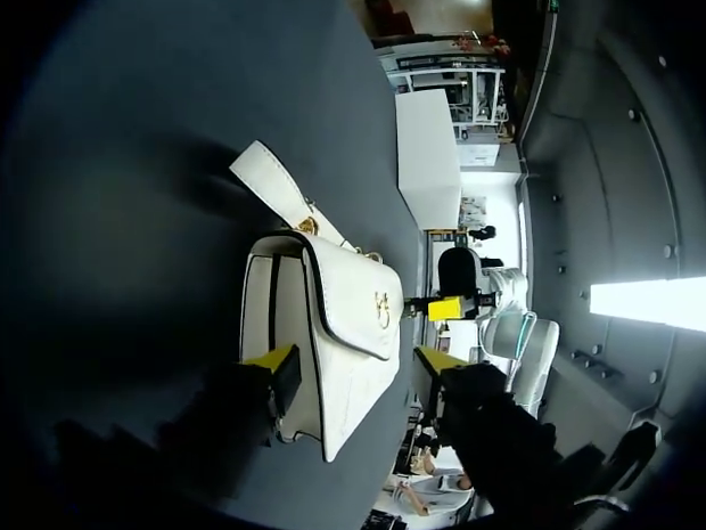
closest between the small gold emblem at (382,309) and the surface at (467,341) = small gold emblem at (382,309)
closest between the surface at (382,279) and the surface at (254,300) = surface at (254,300)
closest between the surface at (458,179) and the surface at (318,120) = surface at (318,120)
